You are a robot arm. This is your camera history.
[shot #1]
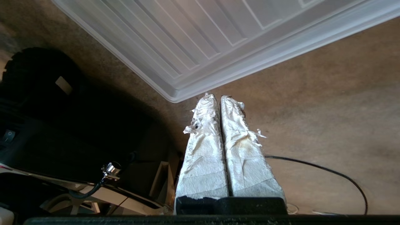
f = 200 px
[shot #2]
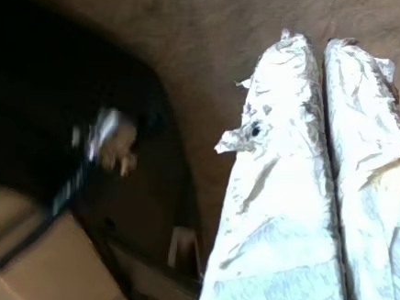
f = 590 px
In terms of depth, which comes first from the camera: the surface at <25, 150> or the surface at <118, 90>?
The surface at <25, 150>
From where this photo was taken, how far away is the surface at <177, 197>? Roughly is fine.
Roughly 57 cm
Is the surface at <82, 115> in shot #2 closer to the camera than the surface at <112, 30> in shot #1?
No
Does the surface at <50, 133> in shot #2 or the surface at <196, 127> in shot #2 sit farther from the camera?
The surface at <196, 127> in shot #2
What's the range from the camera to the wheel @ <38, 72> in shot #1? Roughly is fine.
Roughly 39 cm
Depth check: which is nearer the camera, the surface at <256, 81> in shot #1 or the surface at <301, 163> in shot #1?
The surface at <256, 81> in shot #1
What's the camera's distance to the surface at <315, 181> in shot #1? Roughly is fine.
Roughly 62 cm
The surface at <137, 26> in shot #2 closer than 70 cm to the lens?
Yes
